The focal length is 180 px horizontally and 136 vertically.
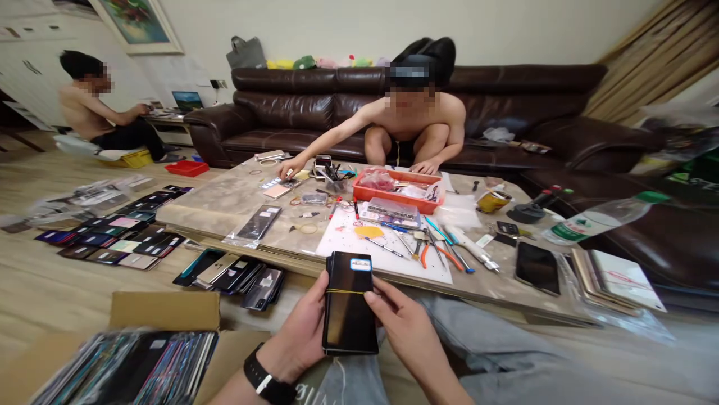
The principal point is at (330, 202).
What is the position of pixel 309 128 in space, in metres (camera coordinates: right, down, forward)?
(-0.187, -0.886, 1.586)

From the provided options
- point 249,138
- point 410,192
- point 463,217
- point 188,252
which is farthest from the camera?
point 249,138

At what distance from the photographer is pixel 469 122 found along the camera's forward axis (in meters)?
1.329

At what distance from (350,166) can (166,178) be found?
5.335 ft

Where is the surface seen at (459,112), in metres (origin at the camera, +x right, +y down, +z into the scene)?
(0.543, -0.504, 0.735)

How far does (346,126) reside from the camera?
0.758m

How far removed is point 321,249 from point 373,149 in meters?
0.748

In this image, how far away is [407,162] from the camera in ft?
3.671

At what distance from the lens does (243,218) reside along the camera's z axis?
1.904 ft

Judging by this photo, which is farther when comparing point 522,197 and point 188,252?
point 188,252

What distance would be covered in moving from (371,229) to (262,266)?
520 mm

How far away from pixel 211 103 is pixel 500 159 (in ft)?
8.487

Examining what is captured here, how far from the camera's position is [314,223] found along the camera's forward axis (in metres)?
0.557

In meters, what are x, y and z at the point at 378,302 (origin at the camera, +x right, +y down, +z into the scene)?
(0.069, 0.190, 0.252)

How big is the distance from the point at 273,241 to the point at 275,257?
0.200 meters

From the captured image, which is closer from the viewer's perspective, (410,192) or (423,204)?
(423,204)

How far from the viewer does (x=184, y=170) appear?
58.46 inches

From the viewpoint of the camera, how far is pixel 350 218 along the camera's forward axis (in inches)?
21.94

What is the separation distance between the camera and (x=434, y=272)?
0.417 metres

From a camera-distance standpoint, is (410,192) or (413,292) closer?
(413,292)

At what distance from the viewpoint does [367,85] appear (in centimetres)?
123.8

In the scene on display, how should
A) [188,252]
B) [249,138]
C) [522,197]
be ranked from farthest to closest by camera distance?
[249,138]
[188,252]
[522,197]

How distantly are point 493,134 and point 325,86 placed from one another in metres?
1.329
